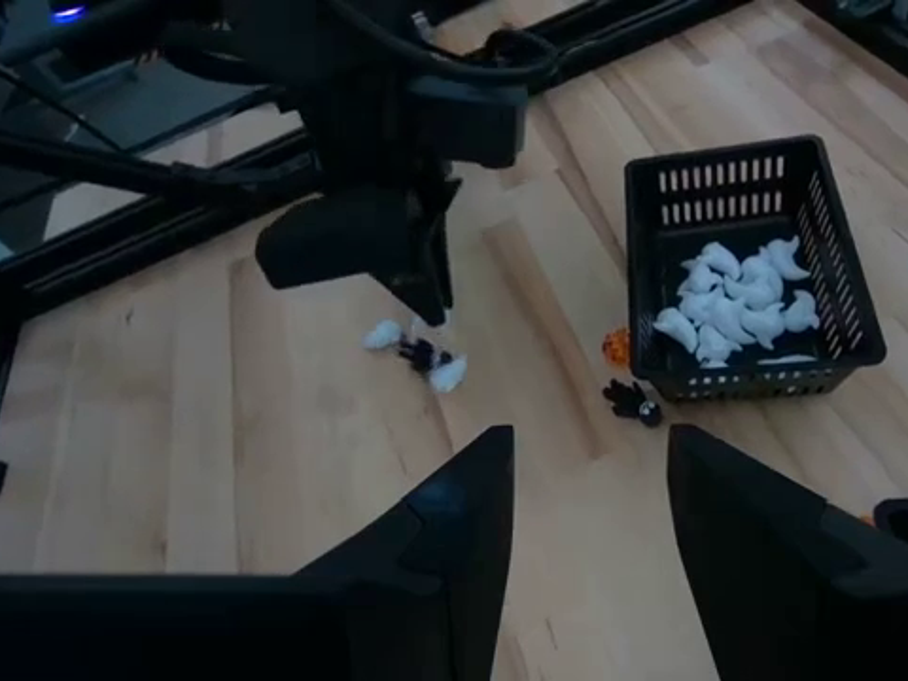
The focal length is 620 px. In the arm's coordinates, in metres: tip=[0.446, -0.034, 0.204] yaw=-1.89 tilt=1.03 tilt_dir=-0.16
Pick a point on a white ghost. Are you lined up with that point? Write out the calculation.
White ghost: pixel (672, 322)
Spot straight below the gripper: (672, 666)
Offset right in the image: about 0.024 m
Offset up in the image: about 0.171 m
Image right, in the arm's axes = (cos(yaw), sin(yaw)) = (cos(-1.89), sin(-1.89)) = (-0.314, -0.949)
Image up, in the arm's axes = (-sin(yaw), cos(yaw)) = (0.949, -0.314)
Move = offset right * image right + offset up * image up = 0.024 * (-0.314, -0.949) + 0.171 * (0.949, -0.314) = (0.155, -0.076) m
Goal = tip + move = (0.446, -0.034) + (0.155, -0.076) = (0.601, -0.110) m
Length of the move = sqrt(0.155^2 + (-0.076)^2) = 0.173 m
Lined up (within 0.02 m)? 0.173 >= 0.02, so no
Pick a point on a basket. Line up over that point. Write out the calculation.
Basket: pixel (748, 195)
Spot straight below the gripper: (672, 666)
Offset right in the image: about 0.082 m
Offset up in the image: about 0.252 m
Image right, in the arm's axes = (cos(yaw), sin(yaw)) = (cos(-1.89), sin(-1.89)) = (-0.314, -0.949)
Image up, in the arm's axes = (-sin(yaw), cos(yaw)) = (0.949, -0.314)
Move = offset right * image right + offset up * image up = 0.082 * (-0.314, -0.949) + 0.252 * (0.949, -0.314) = (0.213, -0.157) m
Goal = tip + move = (0.446, -0.034) + (0.213, -0.157) = (0.659, -0.191) m
Length of the move = sqrt(0.213^2 + (-0.157)^2) = 0.265 m
Lined up before the move (within 0.02 m)? 0.265 >= 0.02, so no
